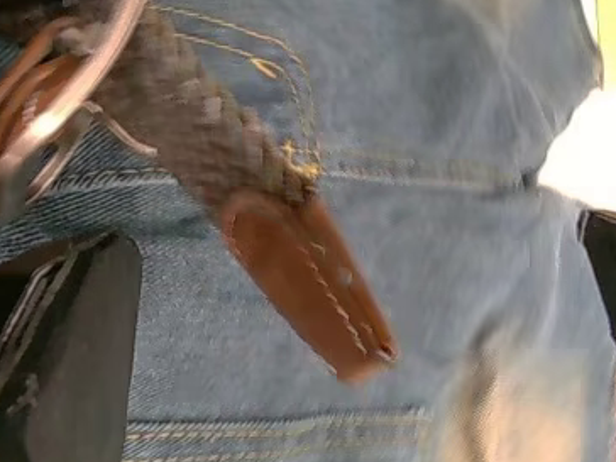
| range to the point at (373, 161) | 25.1 cm. |
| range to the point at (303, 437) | 21.8 cm. |
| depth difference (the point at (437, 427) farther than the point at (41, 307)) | 20.9 cm. |
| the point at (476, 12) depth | 29.0 cm. |
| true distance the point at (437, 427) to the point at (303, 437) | 8.5 cm. |
